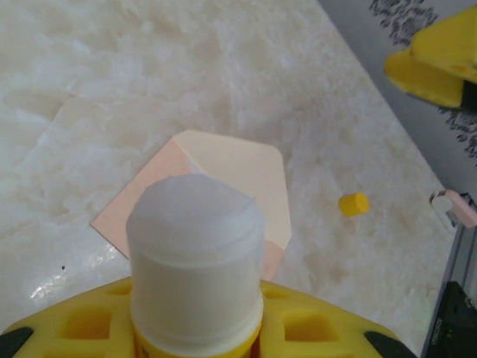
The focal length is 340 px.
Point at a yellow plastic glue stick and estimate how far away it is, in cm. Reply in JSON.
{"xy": [196, 230], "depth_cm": 5.1}
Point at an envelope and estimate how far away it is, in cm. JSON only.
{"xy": [249, 166], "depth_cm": 35.9}
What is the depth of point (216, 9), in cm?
41.8
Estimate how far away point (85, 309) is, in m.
0.073
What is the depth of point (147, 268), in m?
0.053
